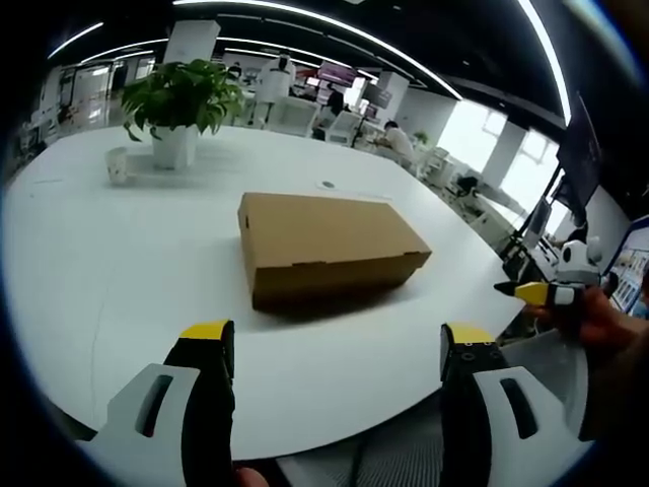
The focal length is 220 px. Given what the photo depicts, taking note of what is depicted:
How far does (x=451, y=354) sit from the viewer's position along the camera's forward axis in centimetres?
7.5

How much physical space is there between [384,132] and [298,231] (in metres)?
3.915

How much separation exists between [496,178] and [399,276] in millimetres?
5312

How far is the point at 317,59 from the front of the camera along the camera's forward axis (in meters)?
5.008

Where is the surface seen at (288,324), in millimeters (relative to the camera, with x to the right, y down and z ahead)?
(-61, 118, 269)

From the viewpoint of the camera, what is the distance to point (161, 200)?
13.77 inches

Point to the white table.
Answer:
(112, 254)

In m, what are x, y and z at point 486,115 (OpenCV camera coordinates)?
(3.916, -3.110, 3.825)

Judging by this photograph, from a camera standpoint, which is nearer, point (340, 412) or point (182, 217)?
point (340, 412)

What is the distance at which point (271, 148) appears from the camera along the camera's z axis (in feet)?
2.560

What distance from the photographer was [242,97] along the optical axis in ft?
1.662

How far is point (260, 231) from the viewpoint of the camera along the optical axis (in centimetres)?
25.8

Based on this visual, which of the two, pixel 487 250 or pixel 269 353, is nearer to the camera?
pixel 269 353

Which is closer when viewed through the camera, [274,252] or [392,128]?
[274,252]

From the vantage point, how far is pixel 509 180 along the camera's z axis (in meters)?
3.602

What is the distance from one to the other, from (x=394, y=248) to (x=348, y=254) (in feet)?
0.294

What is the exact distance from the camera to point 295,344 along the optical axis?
0.817ft

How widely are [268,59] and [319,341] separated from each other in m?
7.354
